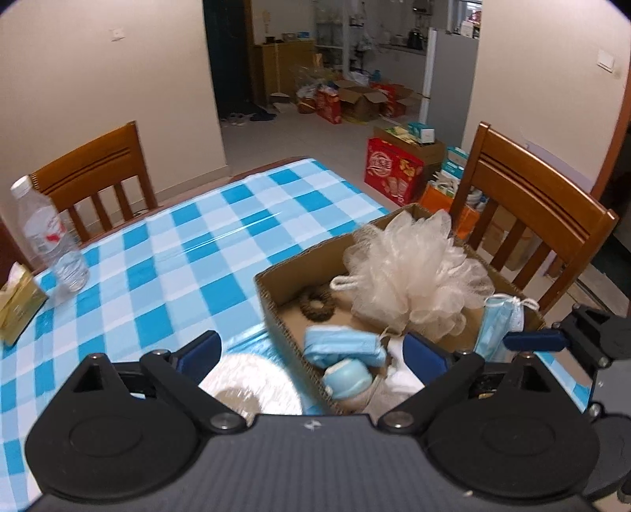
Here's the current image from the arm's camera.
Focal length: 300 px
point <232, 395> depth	20.3 cm
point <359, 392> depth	24.6 cm
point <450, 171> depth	147.3 cm
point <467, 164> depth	61.1 cm
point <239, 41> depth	287.2 cm
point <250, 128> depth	285.9 cm
